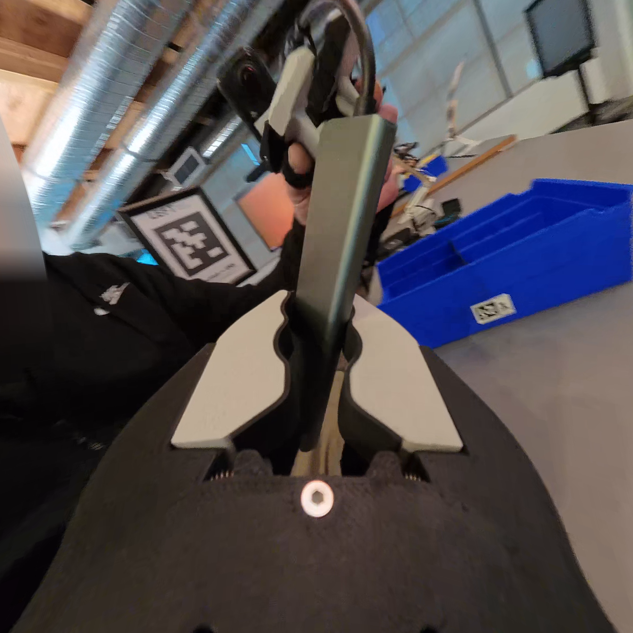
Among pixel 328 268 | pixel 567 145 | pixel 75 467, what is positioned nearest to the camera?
pixel 328 268

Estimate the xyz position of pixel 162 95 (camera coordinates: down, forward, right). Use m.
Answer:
(-2.379, 2.862, -1.661)

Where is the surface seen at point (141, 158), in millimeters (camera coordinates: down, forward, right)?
(-2003, 3365, -2220)

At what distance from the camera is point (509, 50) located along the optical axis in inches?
139.10

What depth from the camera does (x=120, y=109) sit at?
2622 millimetres

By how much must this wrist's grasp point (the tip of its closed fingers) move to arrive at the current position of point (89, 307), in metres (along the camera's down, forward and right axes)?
(0.000, 0.173, -0.272)

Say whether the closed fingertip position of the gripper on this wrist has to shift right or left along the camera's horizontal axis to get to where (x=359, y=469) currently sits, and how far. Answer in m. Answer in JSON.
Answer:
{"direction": "right", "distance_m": 0.046}

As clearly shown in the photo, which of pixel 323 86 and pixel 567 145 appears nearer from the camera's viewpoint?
pixel 323 86

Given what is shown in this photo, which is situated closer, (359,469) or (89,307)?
(359,469)

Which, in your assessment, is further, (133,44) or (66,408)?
(133,44)

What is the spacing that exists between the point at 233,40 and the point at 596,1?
4120 mm

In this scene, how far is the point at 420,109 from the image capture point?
408.7cm

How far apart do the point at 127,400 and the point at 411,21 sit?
559.4 cm

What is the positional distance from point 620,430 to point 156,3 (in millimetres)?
3349

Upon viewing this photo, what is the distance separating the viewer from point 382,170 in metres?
0.09

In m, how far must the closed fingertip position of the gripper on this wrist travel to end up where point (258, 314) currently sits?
0.04

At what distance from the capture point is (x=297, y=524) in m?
0.05

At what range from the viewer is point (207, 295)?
1.509 ft

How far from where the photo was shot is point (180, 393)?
0.07 m

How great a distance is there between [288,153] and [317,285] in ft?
0.51

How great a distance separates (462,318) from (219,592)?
0.37 meters

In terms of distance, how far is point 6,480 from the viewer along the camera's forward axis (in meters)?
0.21

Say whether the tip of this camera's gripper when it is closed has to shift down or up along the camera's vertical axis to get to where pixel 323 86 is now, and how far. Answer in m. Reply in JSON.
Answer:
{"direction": "up", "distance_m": 0.156}

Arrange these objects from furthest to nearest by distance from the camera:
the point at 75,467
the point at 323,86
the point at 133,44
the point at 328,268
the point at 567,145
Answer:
the point at 133,44
the point at 567,145
the point at 75,467
the point at 323,86
the point at 328,268

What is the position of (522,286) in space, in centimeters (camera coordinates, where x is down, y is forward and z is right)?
(-3.6, 31.2, 24.2)

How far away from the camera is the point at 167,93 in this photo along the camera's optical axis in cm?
284.0
